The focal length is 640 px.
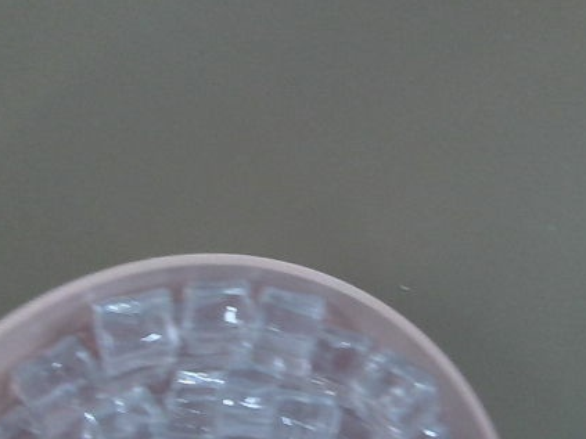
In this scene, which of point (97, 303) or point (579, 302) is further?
point (579, 302)

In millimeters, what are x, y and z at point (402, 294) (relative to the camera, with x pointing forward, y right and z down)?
(305, 52, 36)

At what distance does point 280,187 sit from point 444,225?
0.082m

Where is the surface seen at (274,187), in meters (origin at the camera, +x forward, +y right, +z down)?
(0.306, -0.008, -0.015)

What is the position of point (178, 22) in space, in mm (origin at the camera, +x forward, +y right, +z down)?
(313, -54, -93)

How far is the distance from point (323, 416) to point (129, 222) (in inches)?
5.05

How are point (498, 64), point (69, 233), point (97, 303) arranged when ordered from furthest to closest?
point (498, 64), point (69, 233), point (97, 303)

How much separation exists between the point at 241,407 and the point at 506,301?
151 millimetres

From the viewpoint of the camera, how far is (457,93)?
0.326m

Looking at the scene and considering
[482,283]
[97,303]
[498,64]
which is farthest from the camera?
[498,64]

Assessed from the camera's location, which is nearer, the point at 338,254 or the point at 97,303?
the point at 97,303

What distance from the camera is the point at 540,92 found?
0.332 metres

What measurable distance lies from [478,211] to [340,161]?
0.073 meters

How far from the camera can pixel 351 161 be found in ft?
1.027

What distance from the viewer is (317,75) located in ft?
1.043

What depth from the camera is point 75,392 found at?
220 millimetres

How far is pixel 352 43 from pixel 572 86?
11.6cm

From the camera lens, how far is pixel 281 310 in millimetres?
219

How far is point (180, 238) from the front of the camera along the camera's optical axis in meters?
0.296

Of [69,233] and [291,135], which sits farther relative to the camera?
[291,135]

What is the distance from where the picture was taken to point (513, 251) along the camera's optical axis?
0.316m

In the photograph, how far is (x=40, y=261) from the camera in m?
0.287
